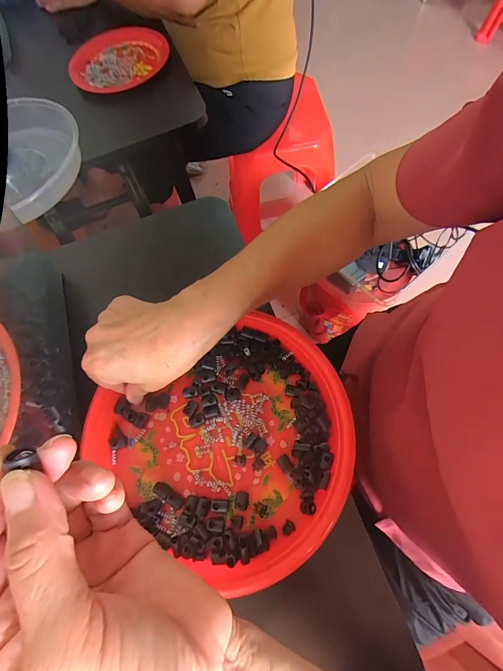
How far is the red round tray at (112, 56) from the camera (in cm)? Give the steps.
Opposite edges: (69, 77), (169, 44)
Real span ≈ 17.6 cm
Span in the image = sqrt((169 - 69)^2 + (77 - 44)^2) = 105 px
Focal length ≈ 330 px
Distance = focal length * real span / span in the image = 330 * 17.6 / 105 = 55.3 cm
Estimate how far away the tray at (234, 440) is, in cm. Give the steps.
Opposite edges: (99, 388), (277, 583)
Real span ≈ 24.3 cm
Span in the image = sqrt((277 - 99)^2 + (583 - 388)^2) = 264 px
Distance = focal length * real span / span in the image = 330 * 24.3 / 264 = 30.4 cm
